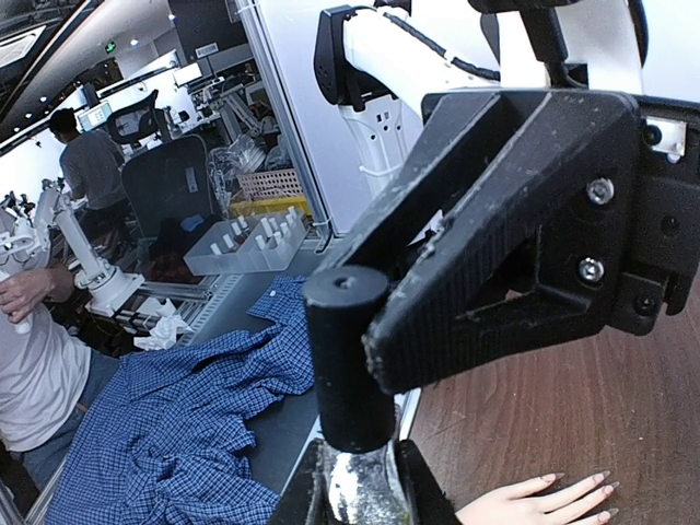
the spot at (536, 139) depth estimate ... 6.7 centimetres
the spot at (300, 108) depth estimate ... 67.8 centimetres
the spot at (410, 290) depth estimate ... 5.9 centimetres
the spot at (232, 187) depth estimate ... 98.3 centimetres
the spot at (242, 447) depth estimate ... 42.7 centimetres
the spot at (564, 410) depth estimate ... 37.6 centimetres
